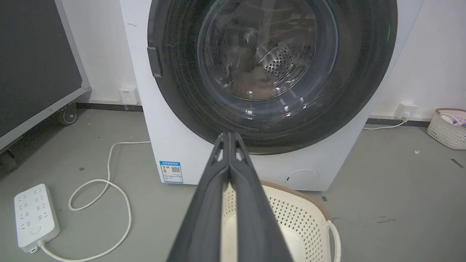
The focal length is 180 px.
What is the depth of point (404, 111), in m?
1.017
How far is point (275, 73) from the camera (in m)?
0.453
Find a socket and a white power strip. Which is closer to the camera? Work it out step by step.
Socket: at (406, 107), depth ≈ 100.8 cm
White power strip: at (38, 227), depth ≈ 49.1 cm
Depths: 49.1 < 100.8
Answer: white power strip
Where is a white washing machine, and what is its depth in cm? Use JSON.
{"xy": [267, 69], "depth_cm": 44.9}
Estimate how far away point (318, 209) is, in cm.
45.9
